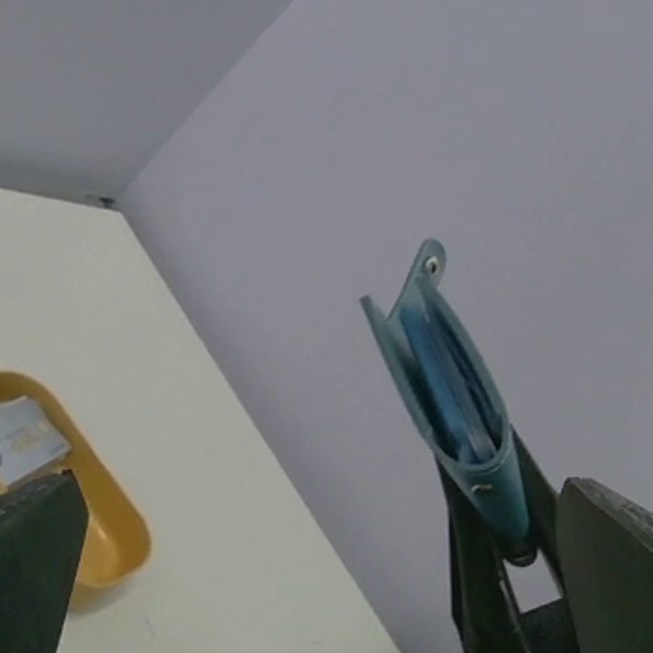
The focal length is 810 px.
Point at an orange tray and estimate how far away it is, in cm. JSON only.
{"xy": [107, 543], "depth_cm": 64.3}
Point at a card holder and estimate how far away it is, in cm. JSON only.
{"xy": [455, 390], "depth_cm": 24.4}
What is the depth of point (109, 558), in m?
0.637
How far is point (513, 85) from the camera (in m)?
0.814
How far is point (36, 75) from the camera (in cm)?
77.7
